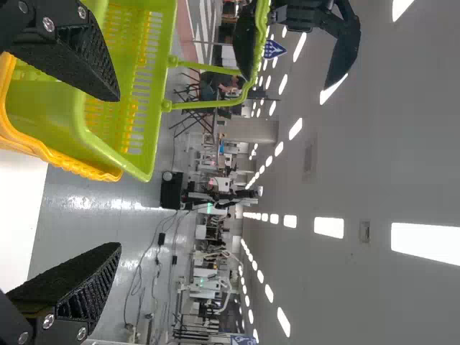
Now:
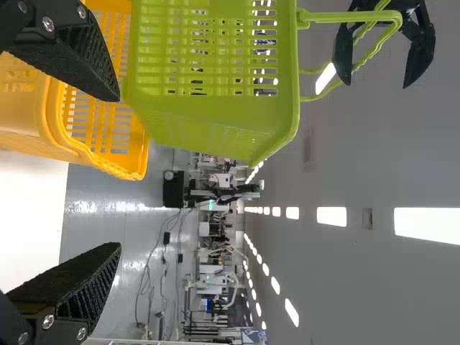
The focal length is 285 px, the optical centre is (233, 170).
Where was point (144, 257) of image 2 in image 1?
[137, 257]
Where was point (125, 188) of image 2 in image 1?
[121, 187]
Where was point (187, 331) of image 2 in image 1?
[177, 334]
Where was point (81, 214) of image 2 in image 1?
[74, 210]
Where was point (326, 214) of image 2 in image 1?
[324, 225]
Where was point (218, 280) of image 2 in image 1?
[212, 285]
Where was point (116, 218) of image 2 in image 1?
[110, 216]
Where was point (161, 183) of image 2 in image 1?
[159, 184]
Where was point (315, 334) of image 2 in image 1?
out of view
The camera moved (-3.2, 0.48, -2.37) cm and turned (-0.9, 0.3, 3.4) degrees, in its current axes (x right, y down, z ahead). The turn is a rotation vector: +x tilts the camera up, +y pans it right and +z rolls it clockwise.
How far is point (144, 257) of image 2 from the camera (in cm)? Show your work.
Same point in image 1: (137, 257)
Lens distortion: small
Without the rotation = (137, 257) rotated by (0.9, -0.3, -3.4) degrees = (141, 258)
Disparity in x = 141 − 144 = -3 px, too small to triangulate
Depth ≈ 359.9 cm
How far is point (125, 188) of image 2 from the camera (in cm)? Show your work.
Same point in image 1: (121, 187)
Lens distortion: small
Without the rotation = (121, 187) rotated by (0.9, -0.3, -3.4) degrees = (120, 189)
Disparity in x = 120 − 125 = -5 px, too small to triangulate
Depth ≈ 287.1 cm
